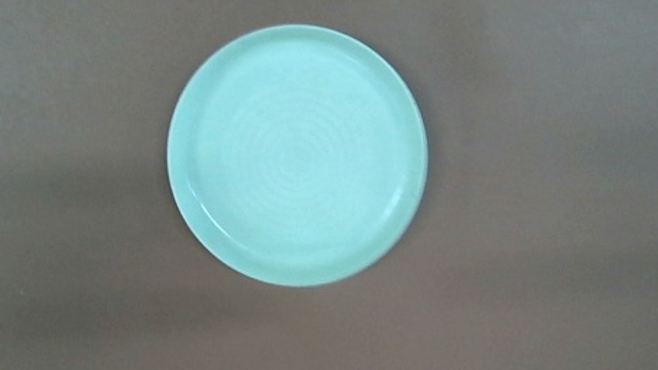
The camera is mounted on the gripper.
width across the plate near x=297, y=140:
189 mm
